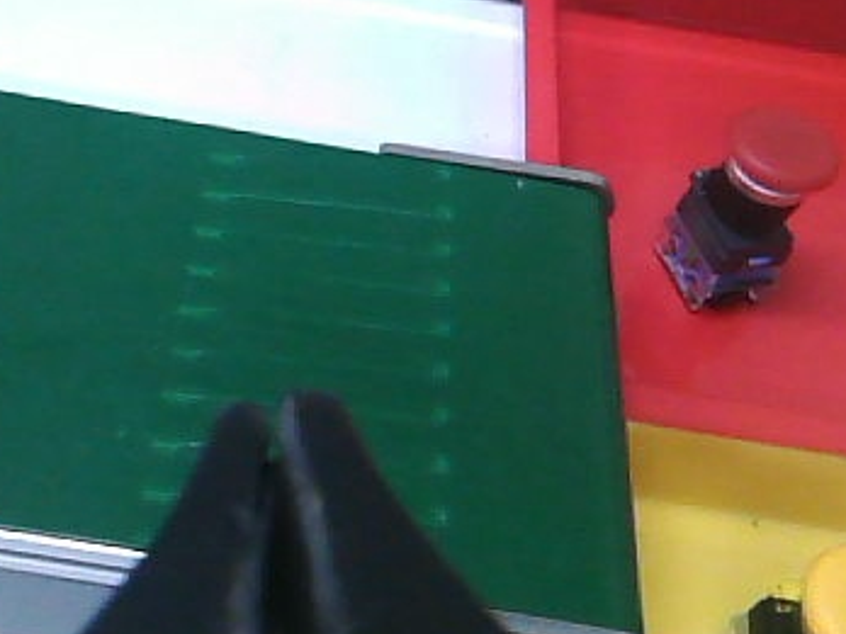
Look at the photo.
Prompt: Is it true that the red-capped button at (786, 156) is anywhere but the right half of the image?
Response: No.

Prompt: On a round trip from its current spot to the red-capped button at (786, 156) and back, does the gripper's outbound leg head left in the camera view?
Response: No.

